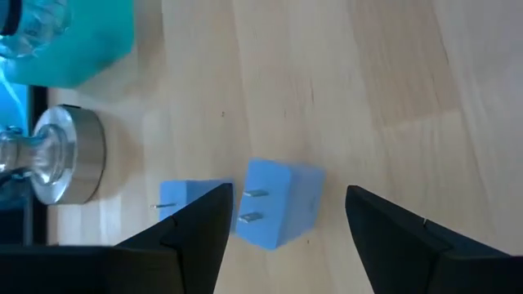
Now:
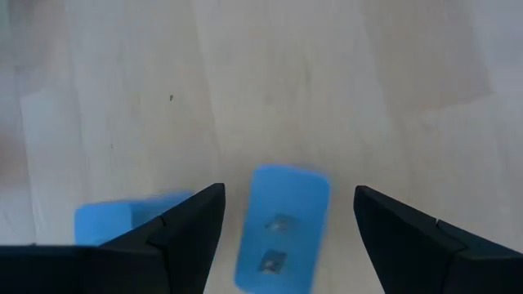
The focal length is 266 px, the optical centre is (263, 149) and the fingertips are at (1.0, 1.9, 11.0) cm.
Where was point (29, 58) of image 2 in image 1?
[148, 89]
